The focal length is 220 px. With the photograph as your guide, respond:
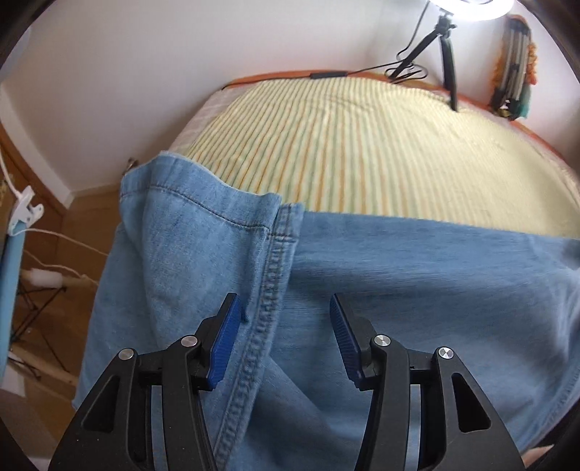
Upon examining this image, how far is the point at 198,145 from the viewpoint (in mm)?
241

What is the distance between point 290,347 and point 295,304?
0.027 metres

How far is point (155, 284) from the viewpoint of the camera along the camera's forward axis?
0.432 ft

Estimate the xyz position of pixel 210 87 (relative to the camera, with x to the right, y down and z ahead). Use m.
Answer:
(-0.166, -0.334, 0.382)

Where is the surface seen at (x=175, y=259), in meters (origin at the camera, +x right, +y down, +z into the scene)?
(-0.076, 0.013, 0.140)

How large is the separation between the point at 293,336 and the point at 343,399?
0.052 m

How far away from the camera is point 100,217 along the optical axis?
0.689 meters

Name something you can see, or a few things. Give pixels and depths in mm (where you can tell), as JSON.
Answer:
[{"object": "black tripod", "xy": [448, 54]}, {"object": "glowing ring light", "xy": [471, 7]}, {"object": "pants", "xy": [398, 290], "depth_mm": 130}, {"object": "bed", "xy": [362, 145], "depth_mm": 225}]

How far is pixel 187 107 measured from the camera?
0.426 meters

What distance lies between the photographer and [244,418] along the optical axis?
9.3 centimetres

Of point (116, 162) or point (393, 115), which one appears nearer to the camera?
point (393, 115)

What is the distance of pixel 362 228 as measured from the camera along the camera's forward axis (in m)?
0.159

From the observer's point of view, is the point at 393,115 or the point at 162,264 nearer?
the point at 162,264

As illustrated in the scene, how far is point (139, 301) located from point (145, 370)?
11.1 centimetres

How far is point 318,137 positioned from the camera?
23.3cm

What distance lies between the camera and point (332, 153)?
216mm

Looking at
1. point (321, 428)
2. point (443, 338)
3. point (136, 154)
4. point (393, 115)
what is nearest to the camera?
point (321, 428)

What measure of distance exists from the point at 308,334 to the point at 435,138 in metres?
0.304
